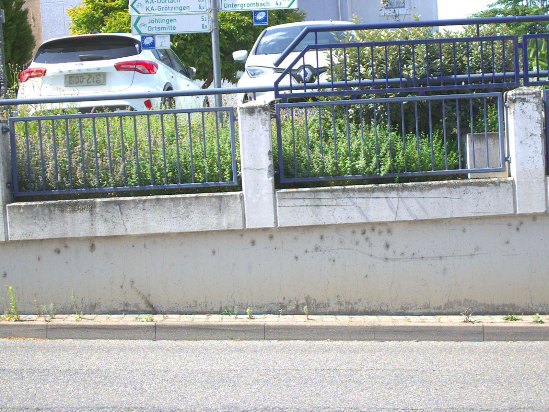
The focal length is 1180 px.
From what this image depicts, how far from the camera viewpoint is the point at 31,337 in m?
10.8

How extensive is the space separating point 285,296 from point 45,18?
22.2 m

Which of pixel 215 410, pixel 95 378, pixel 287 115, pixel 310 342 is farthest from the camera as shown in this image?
pixel 287 115

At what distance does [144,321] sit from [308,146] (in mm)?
2379

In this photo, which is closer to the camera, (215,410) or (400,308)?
(215,410)

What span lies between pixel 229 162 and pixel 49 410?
4.23 metres

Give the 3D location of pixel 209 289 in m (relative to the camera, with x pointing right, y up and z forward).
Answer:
(-0.62, -0.80, 11.23)

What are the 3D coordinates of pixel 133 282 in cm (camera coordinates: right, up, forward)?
(-134, -72, 1127)

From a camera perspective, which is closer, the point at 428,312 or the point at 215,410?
the point at 215,410

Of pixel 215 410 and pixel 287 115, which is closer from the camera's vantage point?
pixel 215 410

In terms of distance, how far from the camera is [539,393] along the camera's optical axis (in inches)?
327

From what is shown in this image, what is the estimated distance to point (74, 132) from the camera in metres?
12.4

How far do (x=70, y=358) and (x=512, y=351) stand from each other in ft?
12.5

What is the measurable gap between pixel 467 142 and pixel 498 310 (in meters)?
1.64

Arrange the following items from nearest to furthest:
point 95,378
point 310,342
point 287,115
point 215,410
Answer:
1. point 215,410
2. point 95,378
3. point 310,342
4. point 287,115

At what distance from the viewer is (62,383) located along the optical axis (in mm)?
8615

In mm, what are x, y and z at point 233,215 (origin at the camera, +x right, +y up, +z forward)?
(-384, -86, 11073)

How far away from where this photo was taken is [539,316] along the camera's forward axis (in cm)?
1112

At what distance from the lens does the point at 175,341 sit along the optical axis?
35.3 feet

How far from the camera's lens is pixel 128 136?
1194 cm

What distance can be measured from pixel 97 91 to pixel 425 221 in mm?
4651

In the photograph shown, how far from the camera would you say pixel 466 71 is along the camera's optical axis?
11774 mm

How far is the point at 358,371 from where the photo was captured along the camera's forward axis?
30.4ft
